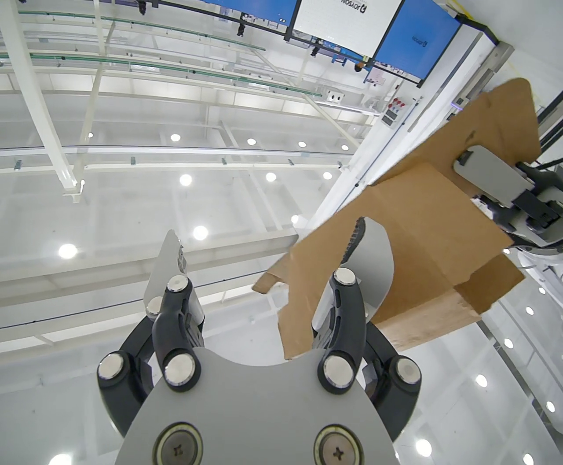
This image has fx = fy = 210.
How far is the surface at <193, 54> to the surface at <237, 75>?
Answer:
about 0.83m
I need to know: is the surface at <180, 341> nearer the camera than the surface at <37, 242> is? Yes or no?
Answer:
yes
Camera-wise, the surface at <424, 57> or the surface at <237, 75>, which is closer?
Answer:
the surface at <424, 57>
How far does the surface at <235, 286> lie from the point of view of this shot?
Answer:
about 3.10m
